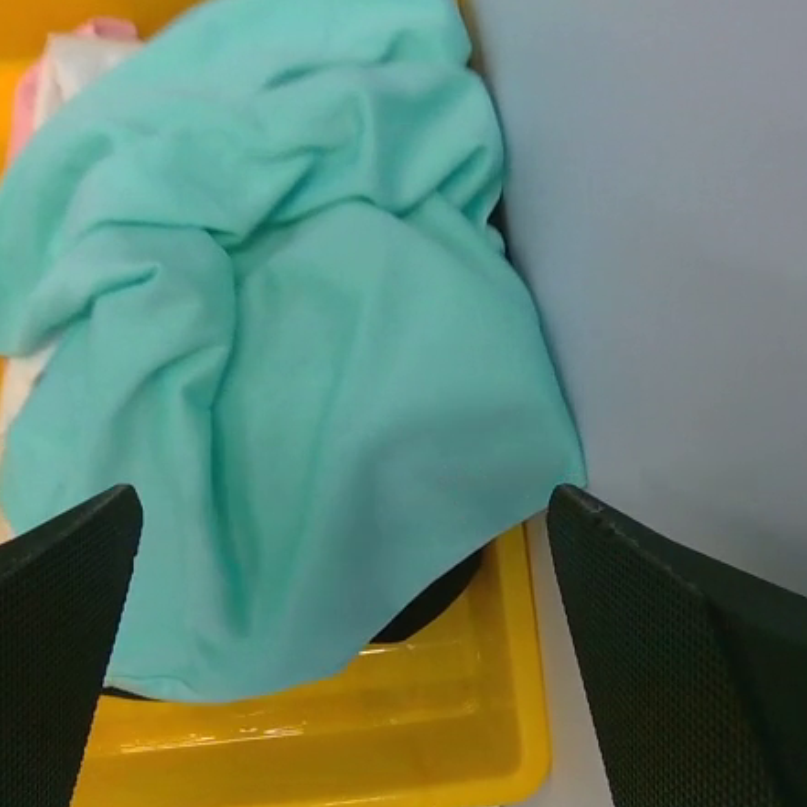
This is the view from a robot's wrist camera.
<question>Q: lateral offset of the teal cloth seen at (x=244, y=233) from the end effector's fingertips. Spell it out.</question>
<answer>left: three centimetres</answer>
<question>How far away along the pointing direction is the teal cloth seen at (x=244, y=233) from the gripper fingertips? Spell it out.</question>
<answer>twelve centimetres</answer>
